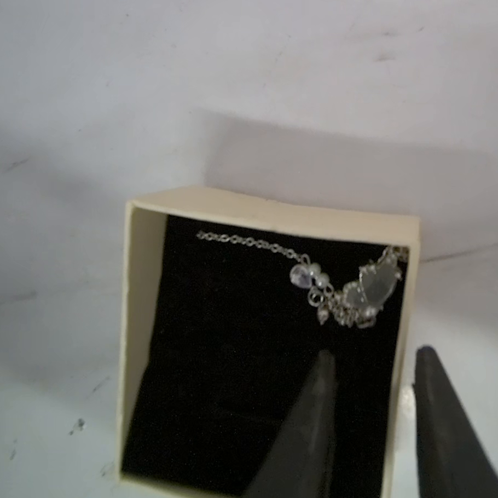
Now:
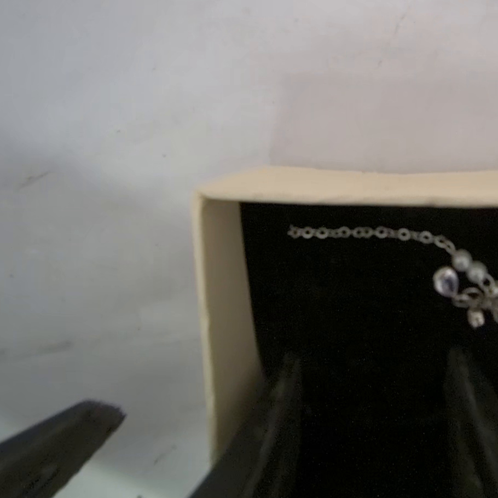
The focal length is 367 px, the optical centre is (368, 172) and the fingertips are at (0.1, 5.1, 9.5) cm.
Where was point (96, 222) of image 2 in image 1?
[60, 199]
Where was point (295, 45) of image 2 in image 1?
[205, 71]
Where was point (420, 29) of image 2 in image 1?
[291, 63]
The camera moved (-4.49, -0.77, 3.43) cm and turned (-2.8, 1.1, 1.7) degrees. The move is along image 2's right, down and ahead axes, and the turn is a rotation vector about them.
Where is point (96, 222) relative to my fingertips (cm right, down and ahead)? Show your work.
Same point in image 1: (60, 199)
Lens distortion: small
With the camera's turn undone = (60, 199) rotated by (2.8, -1.1, -1.7) degrees = (49, 191)
Shift in x = 49 - 96 = -47 px
Pixels from centre = 49 - 368 = -319 px
Depth = (focal length × move right - pixels from centre × move ahead) / shift = (367 × (-4.49) - (-319) × 3.43) / (-47) = (-1647.83 - (-1094.17)) / (-47) = -553.66 / (-47) = 11.8 cm
Right of the camera = (x - centre x) × depth / focal length = (96 - 368) × 11.8 / 367 = -8.7 cm
Down from the camera = (y - centre y) × depth / focal length = (222 - 172) × 11.8 / 367 = 1.6 cm
From the fingertips = (right, down, depth) - fingertips = (-8.7, 1.6, 11.8) - (0.1, 5.1, 9.5) = (-8.8, -3.5, 2.3) cm
Between the fingers? no
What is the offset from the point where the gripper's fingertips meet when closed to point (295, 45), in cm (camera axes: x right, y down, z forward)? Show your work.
Same point in image 1: (205, 71)
Lens distortion: small
With the camera's turn undone = (205, 71) rotated by (2.8, -1.1, -1.7) degrees = (191, 56)
Shift in x = 191 - 295 = -104 px
Pixels from centre = 191 - 368 = -177 px
Depth = (focal length × move right - pixels from centre × move ahead) / shift = (367 × (-4.49) - (-177) × 3.43) / (-104) = (-1647.83 - (-607.11)) / (-104) = -1040.72 / (-104) = 10.0 cm
Right of the camera ≈ -2.0 cm
Down from the camera ≈ -3.2 cm
From the fingertips = (right, down, depth) - fingertips = (-2.0, -3.2, 10.0) - (0.1, 5.1, 9.5) = (-2.1, -8.3, 0.5) cm
Between the fingers? no
